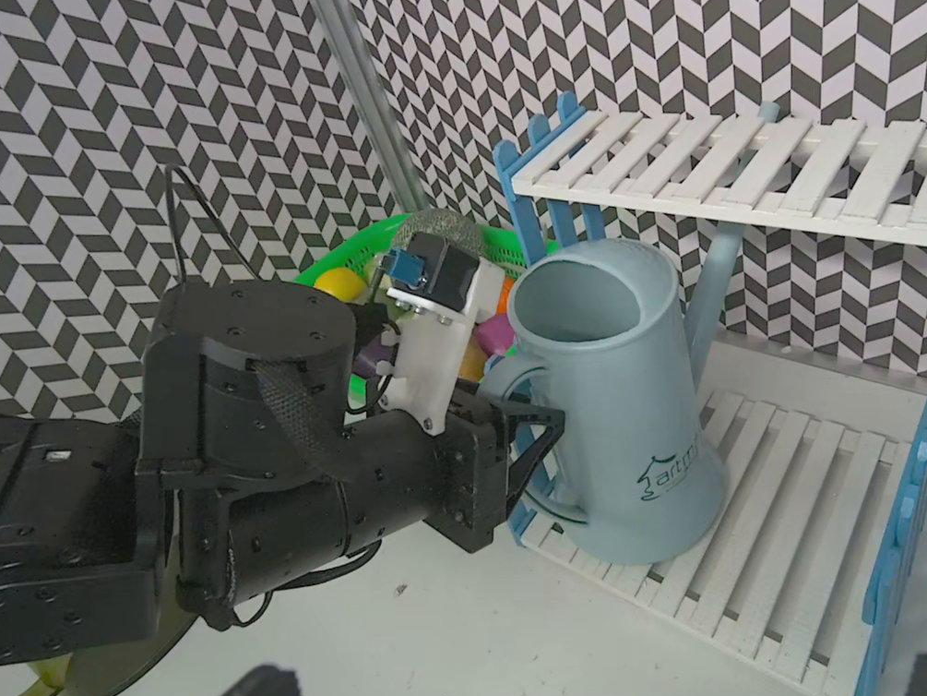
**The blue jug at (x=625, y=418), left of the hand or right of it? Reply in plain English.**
The blue jug at (x=625, y=418) lies to the gripper's right.

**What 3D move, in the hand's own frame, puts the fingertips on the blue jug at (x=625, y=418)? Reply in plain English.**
Measured from the fingertips in the gripper's frame, the blue jug at (x=625, y=418) lies 4.8 centimetres right, 12.5 centimetres down and 24.0 centimetres forward.

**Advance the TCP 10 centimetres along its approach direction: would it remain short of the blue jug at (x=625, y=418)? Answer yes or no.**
yes

